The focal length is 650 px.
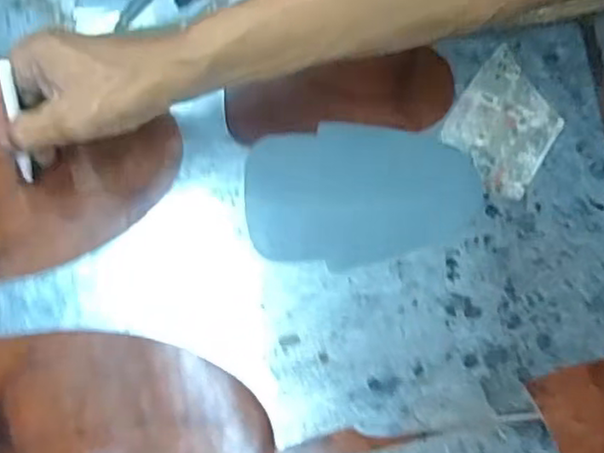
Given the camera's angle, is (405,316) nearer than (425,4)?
No

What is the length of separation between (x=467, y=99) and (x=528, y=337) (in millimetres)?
177

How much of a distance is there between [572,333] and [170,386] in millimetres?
274

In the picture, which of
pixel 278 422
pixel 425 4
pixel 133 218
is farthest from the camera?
pixel 133 218

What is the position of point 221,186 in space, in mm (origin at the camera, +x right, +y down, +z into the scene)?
(-58, -27, 470)

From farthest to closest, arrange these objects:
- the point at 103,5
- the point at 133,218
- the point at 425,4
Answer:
the point at 103,5, the point at 133,218, the point at 425,4

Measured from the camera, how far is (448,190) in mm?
473

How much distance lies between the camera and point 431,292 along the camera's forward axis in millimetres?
453

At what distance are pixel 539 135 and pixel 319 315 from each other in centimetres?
20.6

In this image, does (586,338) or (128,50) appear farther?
(586,338)

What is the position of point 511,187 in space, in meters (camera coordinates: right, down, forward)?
(0.149, -0.026, 0.472)

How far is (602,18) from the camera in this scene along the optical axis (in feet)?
1.65

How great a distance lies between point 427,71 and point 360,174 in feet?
0.30

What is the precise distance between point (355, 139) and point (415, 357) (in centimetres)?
16.2

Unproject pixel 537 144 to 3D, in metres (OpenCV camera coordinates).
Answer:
(0.168, -0.058, 0.480)

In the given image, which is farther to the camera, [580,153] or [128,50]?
[580,153]

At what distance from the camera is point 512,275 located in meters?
0.46

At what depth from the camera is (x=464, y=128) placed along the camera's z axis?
19.01 inches

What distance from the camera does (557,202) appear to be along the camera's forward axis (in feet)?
1.54

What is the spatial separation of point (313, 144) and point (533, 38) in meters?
0.18

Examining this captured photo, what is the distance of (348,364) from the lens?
43.6cm

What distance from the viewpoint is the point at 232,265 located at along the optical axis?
0.45m

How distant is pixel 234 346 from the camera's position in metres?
0.44
